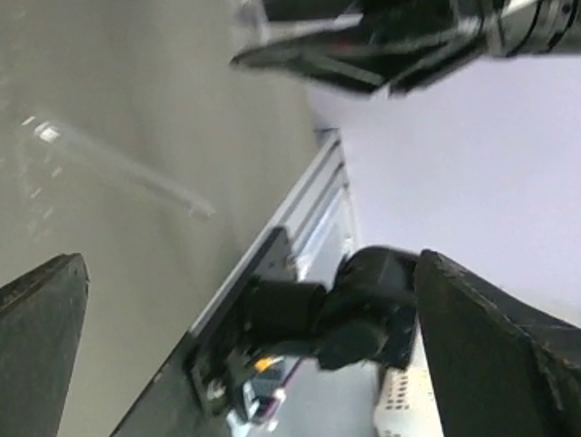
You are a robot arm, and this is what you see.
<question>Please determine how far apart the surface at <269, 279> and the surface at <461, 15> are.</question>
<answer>31.2 centimeters</answer>
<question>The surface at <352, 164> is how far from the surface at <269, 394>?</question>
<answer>32.8 centimeters</answer>
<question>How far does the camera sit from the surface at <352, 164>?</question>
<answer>78.6 centimeters</answer>
